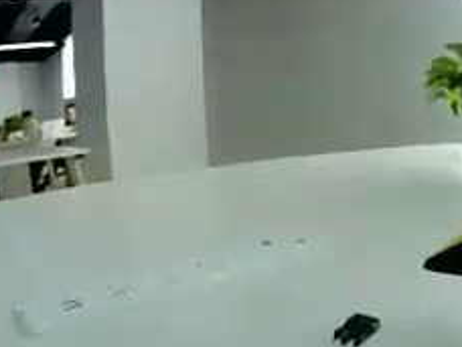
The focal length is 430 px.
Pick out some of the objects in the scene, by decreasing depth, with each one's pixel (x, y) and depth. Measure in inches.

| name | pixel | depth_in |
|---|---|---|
| white power strip | [37, 317] | 11.4 |
| small black plastic part | [359, 327] | 9.9 |

